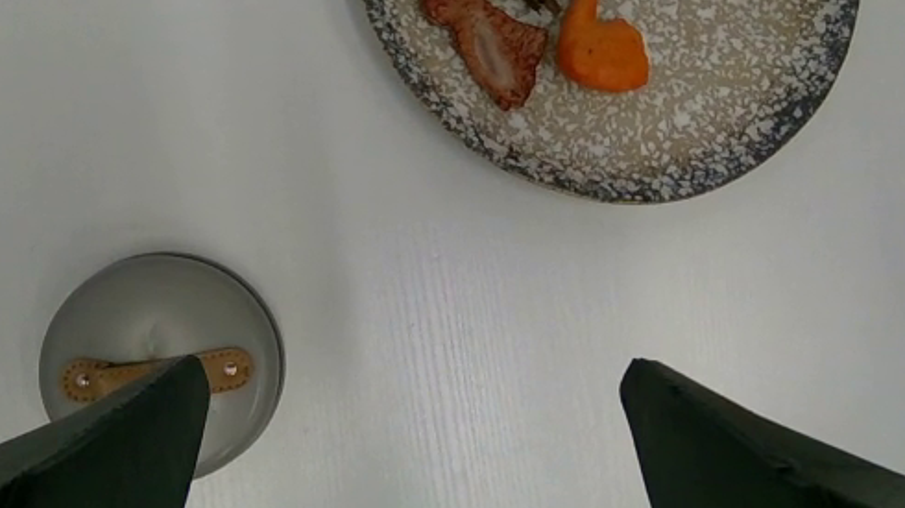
Relative to the speckled plate at (748, 54), is the camera's pointing error a rightward one?
No.
Should a hand pushing the disc toward the gripper rest on its right side, camera's view?
No.
